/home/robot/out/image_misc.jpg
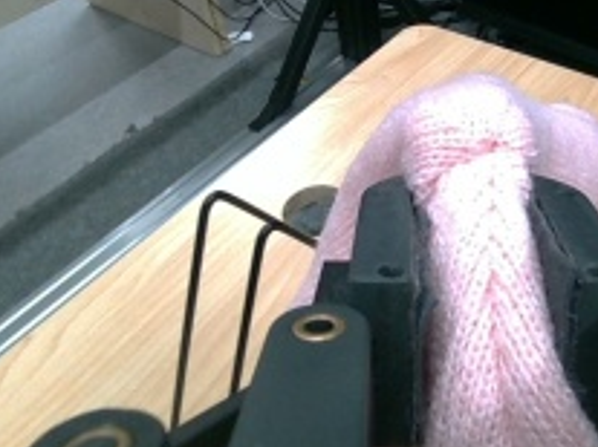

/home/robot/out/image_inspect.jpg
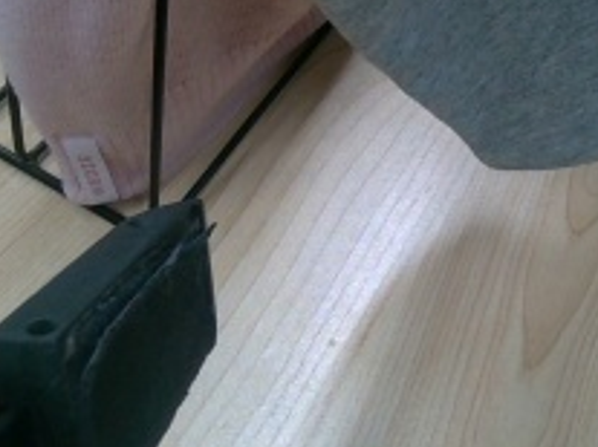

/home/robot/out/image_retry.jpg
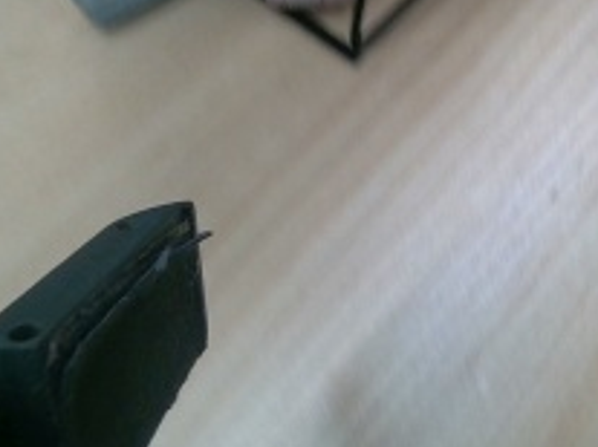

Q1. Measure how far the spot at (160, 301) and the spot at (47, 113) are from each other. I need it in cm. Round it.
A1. 15

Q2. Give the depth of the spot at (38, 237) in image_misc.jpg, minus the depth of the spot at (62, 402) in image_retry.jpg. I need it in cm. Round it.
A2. 126

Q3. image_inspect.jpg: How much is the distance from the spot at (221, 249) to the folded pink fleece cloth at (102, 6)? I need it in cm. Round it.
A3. 10

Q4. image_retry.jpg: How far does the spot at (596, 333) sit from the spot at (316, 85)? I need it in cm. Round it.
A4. 11

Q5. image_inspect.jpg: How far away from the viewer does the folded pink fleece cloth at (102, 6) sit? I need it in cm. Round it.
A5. 16

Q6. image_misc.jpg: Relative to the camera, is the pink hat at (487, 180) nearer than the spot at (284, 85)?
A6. Yes.

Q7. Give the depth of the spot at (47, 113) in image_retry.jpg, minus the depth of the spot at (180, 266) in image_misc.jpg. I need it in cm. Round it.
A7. -22

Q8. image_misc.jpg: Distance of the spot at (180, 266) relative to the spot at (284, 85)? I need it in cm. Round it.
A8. 105

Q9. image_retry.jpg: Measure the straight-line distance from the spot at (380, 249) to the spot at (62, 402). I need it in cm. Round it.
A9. 11

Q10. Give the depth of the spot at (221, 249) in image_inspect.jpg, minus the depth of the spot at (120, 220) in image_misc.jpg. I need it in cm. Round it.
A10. -109

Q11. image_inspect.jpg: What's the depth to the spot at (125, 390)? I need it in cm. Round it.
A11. 8

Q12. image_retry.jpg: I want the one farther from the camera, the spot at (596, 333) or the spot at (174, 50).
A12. spot at (174, 50)

